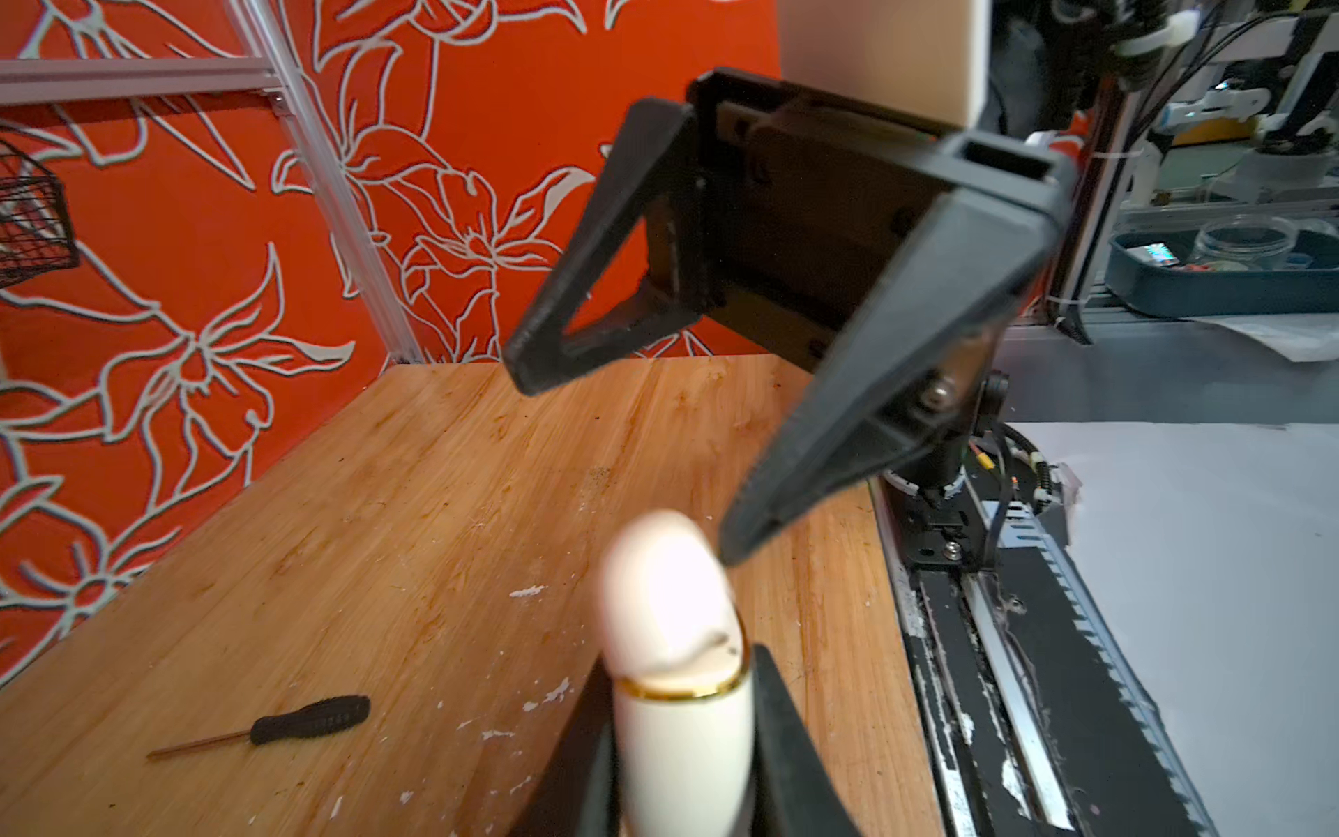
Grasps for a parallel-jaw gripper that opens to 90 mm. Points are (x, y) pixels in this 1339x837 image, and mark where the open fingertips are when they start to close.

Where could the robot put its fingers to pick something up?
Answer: [[296, 757], [328, 694]]

